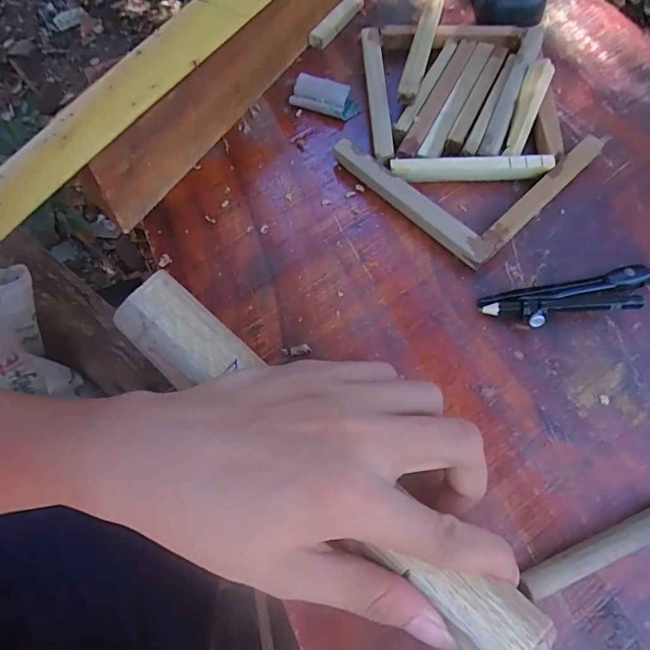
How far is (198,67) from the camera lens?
0.27 meters

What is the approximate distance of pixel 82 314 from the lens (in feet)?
2.81

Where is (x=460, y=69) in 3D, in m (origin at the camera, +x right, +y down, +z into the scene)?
(0.099, -0.187, 0.331)

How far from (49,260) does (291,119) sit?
651 millimetres

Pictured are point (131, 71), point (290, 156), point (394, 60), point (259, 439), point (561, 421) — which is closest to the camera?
point (259, 439)

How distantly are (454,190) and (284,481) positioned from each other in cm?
21.8

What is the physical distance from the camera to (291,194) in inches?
11.65

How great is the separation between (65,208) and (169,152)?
47.98 inches

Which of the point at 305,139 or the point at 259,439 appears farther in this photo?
the point at 305,139

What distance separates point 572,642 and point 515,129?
28.3 centimetres

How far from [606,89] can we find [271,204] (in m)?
0.26

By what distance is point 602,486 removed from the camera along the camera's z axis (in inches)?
8.41

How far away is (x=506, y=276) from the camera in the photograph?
10.42 inches

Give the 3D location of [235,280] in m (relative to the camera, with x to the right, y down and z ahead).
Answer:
(-0.054, -0.027, 0.273)

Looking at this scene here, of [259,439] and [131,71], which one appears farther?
[131,71]

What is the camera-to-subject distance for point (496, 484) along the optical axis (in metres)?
0.22

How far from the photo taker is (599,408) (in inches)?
9.07

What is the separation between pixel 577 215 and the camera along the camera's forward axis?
0.916ft

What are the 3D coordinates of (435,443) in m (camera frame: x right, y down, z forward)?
(0.043, 0.046, 0.176)

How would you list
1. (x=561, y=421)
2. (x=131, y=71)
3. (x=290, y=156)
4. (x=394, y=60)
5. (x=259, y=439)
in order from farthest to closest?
(x=394, y=60), (x=290, y=156), (x=131, y=71), (x=561, y=421), (x=259, y=439)

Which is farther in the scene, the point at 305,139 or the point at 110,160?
the point at 305,139

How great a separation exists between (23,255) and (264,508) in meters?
0.78

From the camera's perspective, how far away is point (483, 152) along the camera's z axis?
0.29 m
